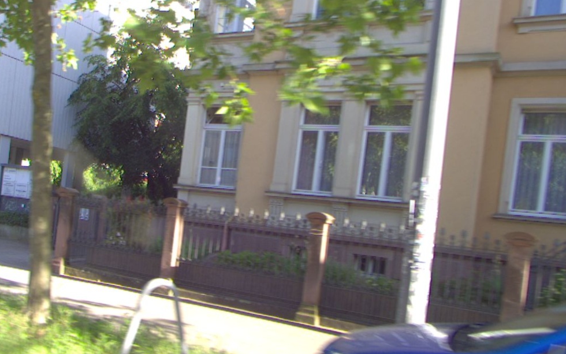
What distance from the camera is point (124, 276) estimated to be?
1146 centimetres

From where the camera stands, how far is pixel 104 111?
2538 cm

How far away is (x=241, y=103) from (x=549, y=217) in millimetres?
8562

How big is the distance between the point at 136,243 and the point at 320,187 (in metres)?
4.56

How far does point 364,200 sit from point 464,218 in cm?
201

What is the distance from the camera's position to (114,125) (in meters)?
27.5

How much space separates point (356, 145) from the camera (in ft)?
42.6

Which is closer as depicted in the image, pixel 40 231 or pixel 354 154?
pixel 40 231

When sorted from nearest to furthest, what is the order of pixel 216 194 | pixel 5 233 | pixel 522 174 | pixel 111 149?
pixel 522 174, pixel 216 194, pixel 5 233, pixel 111 149

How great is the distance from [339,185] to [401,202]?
1378 millimetres

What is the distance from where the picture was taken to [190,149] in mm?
15113

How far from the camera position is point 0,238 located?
68.4 feet

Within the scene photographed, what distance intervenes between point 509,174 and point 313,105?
959 cm

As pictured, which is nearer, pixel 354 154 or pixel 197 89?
pixel 197 89

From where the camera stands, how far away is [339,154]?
13.1 m

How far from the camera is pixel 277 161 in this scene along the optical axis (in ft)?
44.8

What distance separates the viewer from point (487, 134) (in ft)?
41.5

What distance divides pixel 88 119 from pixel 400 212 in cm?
1732

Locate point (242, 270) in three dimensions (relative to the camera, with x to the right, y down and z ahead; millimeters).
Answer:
(-787, 1733, 10850)

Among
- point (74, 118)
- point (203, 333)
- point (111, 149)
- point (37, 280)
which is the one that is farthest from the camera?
point (74, 118)

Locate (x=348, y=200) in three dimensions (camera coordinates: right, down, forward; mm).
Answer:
(1393, 519, 12760)

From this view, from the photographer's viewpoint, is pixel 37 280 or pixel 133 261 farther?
pixel 133 261

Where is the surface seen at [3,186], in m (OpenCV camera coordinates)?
(-11.09, 0.28, 21.51)
